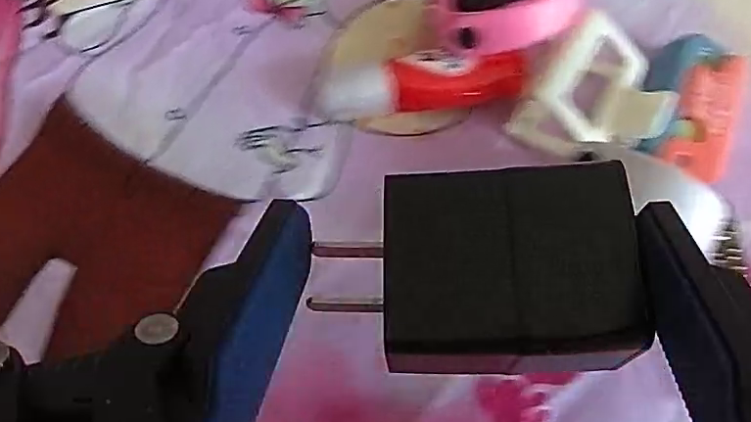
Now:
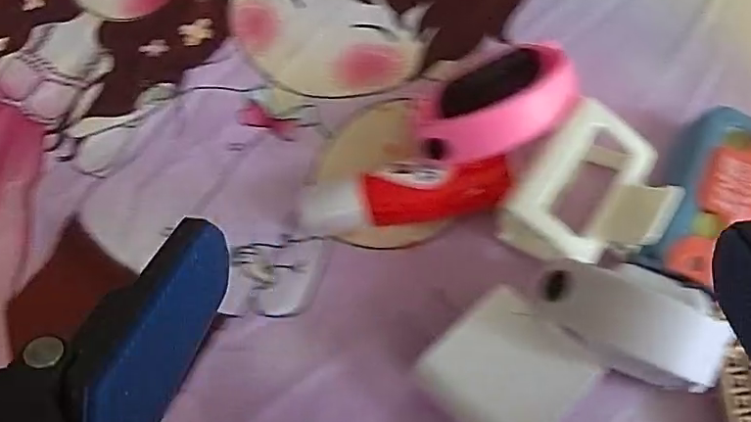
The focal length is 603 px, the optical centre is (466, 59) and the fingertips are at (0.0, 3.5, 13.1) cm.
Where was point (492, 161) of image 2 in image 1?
[511, 55]
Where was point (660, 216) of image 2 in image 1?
[660, 115]
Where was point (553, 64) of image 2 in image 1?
out of view
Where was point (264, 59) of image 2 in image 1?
out of view
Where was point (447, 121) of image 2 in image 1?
[476, 14]
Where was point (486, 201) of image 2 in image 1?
[498, 94]
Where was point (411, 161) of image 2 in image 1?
[437, 50]
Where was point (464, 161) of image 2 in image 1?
[489, 52]
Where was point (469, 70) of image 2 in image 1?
out of view
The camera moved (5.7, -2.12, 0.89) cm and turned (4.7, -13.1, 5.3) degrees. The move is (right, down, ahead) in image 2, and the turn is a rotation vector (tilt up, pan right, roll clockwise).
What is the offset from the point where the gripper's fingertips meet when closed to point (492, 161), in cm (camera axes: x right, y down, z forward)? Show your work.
Same point in image 1: (511, 55)
Lens distortion: small
Without the rotation = (511, 55) rotated by (-4.7, 13.1, -5.3) degrees = (657, 95)
Parallax in x = 657 - 492 = 165 px
Pixels from centre = 657 - 466 = 191 px
Depth = (focal length * move right - pixels from centre * move ahead) / parallax = (603 * 5.7 - 191 * 0.89) / 165 = (3437.1 - 169.99) / 165 = 3267.11 / 165 = 19.8 cm
Right of the camera = (x - centre x) * depth / focal length = (492 - 466) * 19.8 / 603 = 0.9 cm
Down from the camera = (y - centre y) * depth / focal length = (161 - 59) * 19.8 / 603 = 3.3 cm
Offset = (right, down, depth) - fingertips = (0.9, 3.3, 19.8) - (0.0, 3.5, 13.1) = (0.9, -0.2, 6.7) cm
Between the fingers? no
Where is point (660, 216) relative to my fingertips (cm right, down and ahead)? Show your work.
Same point in image 1: (660, 115)
Lens distortion: large, but it mostly cancels out here
Without the rotation = (660, 115) rotated by (-4.7, 13.1, -5.3) degrees = (838, 147)
Parallax in x = 838 - 660 = 178 px
Pixels from centre = 838 - 466 = 372 px
Depth = (focal length * move right - pixels from centre * move ahead) / parallax = (603 * 5.7 - 372 * 0.89) / 178 = (3437.1 - 331.08) / 178 = 3106.02 / 178 = 17.4 cm
Right of the camera ~ 6.0 cm
Down from the camera ~ 4.9 cm
Offset = (right, down, depth) - fingertips = (6.0, 4.9, 17.4) - (0.0, 3.5, 13.1) = (6.0, 1.4, 4.3) cm
Between the fingers? no
